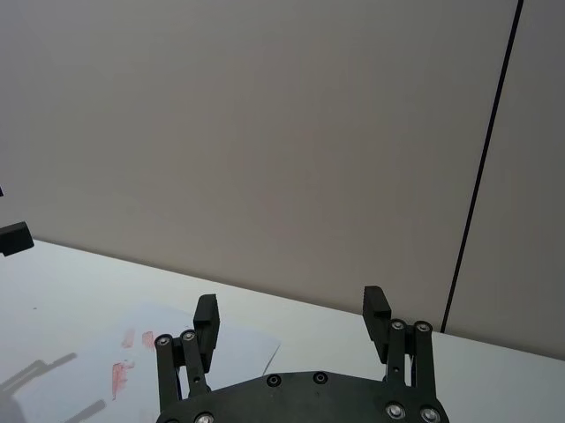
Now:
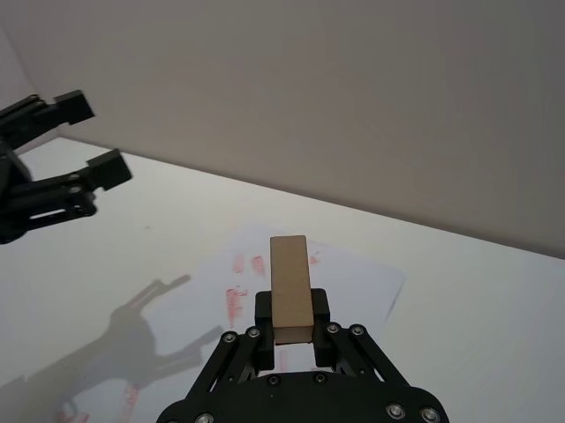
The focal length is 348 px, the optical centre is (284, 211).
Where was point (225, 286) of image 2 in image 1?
[112, 361]
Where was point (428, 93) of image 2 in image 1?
[293, 193]
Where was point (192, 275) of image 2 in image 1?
[78, 353]
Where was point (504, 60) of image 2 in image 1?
[341, 172]
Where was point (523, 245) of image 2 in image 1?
hidden
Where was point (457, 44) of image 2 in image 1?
[310, 160]
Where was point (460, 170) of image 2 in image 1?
[322, 252]
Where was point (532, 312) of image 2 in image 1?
[376, 363]
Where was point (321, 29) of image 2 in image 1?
[213, 141]
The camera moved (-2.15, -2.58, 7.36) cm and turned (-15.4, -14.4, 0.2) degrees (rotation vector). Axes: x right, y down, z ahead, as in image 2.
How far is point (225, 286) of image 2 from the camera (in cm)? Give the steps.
Match in image 1: (112, 361)
Lens distortion: small
With the camera's turn undone = (112, 361) rotated by (15.4, 14.4, -0.2) degrees = (219, 252)
Parallax in y = 252 − 286 = -34 px
Pixels from centre = 252 − 211 = 41 px
Depth = (focal length × move down − pixels from centre × move ahead) ÷ parallax = (348 × (-2.58) − 41 × 7.36) ÷ (-34) = (-897.84 − 301.76) ÷ (-34) = -1199.6 ÷ (-34) = 35.3 cm
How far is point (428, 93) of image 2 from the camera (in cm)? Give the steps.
Match in image 1: (293, 193)
Lens distortion: small
With the camera's turn undone = (293, 193) rotated by (15.4, 14.4, -0.2) degrees = (386, 92)
Parallax in x = 386 − 428 = -42 px
Pixels from centre = 386 − 284 = 102 px
Depth = (focal length × move right − pixels from centre × move ahead) ÷ parallax = (348 × (-2.15) − 102 × 7.36) ÷ (-42) = (-748.2 − 750.72) ÷ (-42) = -1498.92 ÷ (-42) = 35.7 cm
